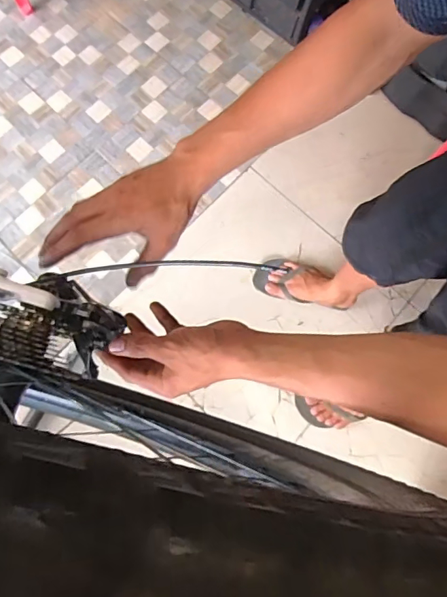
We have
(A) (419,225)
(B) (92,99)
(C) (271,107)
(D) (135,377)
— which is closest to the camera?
(C) (271,107)

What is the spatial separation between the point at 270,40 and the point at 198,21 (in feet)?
0.903

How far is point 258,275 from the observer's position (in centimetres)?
131.6

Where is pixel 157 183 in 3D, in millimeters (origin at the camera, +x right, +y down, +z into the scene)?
(-66, -118, 435)

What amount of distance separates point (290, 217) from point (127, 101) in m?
0.657

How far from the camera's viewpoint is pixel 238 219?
1364 millimetres

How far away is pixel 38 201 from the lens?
4.434 ft

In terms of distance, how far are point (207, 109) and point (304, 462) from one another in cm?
117.2

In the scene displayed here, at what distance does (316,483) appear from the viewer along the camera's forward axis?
454 mm

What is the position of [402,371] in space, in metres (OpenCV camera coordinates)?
(0.143, 0.050, 0.404)

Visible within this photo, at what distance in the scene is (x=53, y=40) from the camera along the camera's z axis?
143.7cm

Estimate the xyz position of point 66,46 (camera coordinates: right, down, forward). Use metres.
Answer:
(-0.560, -0.895, 1.425)

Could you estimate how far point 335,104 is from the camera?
418 millimetres

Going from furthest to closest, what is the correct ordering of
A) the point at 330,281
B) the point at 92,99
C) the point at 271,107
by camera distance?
the point at 92,99, the point at 330,281, the point at 271,107

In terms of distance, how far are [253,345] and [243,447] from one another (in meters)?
0.164

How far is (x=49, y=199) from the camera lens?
53.21 inches

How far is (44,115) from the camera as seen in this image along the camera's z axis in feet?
4.534

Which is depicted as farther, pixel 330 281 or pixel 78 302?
pixel 330 281

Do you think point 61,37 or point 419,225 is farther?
point 61,37

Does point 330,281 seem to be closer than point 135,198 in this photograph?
No

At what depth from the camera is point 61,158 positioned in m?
1.369

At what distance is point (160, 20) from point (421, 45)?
1.394 m

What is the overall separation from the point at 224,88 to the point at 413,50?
115.2 centimetres
